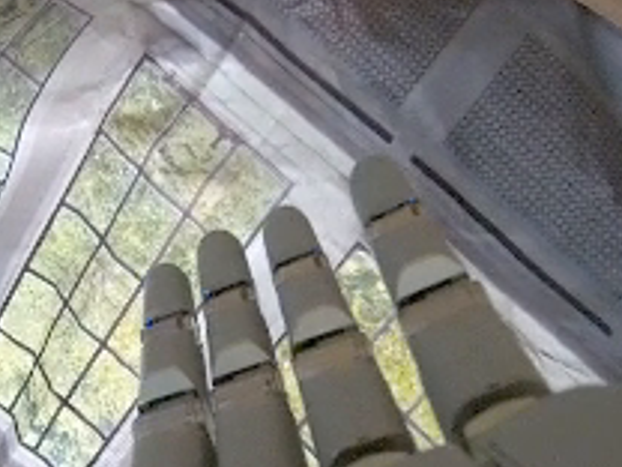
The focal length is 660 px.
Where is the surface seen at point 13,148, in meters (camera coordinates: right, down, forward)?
(-0.269, -0.073, 0.576)

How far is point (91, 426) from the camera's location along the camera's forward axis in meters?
0.583

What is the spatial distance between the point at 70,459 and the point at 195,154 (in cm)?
29.3

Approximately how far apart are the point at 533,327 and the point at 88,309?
36.4cm

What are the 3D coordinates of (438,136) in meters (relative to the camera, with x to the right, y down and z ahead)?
(0.088, -0.062, 0.543)

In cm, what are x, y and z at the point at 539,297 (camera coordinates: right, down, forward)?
(16.2, 4.8, 53.9)

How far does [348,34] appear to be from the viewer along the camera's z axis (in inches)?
21.83

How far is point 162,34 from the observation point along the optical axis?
0.567m

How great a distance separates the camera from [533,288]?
21.21 inches

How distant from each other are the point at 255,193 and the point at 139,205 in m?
0.102

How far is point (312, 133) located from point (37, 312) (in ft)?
0.961

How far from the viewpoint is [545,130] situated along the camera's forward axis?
0.552 meters

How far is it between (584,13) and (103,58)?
37.2 centimetres

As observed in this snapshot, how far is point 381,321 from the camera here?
0.533m

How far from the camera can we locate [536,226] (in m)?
0.543

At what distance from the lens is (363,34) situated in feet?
1.819

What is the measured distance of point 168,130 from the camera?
554mm
